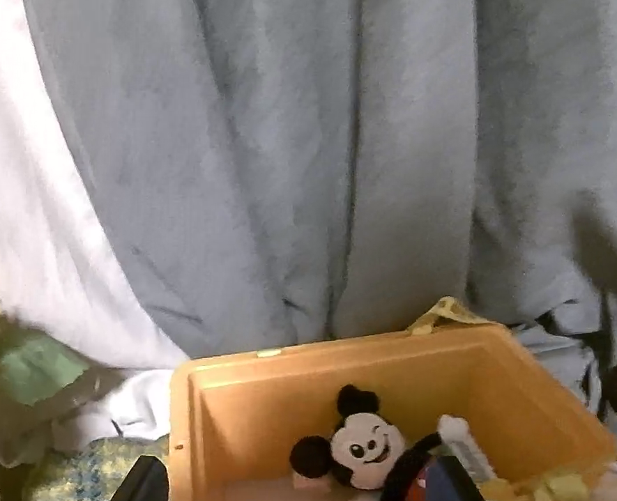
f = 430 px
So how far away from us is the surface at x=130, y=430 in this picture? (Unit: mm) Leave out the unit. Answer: 428
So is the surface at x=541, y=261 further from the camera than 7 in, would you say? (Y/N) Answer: Y
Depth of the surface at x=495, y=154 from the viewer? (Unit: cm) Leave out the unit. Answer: 37.5
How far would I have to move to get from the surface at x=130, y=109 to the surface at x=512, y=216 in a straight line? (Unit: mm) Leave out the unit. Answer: 342
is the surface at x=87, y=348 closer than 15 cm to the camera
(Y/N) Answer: N
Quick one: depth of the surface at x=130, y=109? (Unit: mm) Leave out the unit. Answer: 274
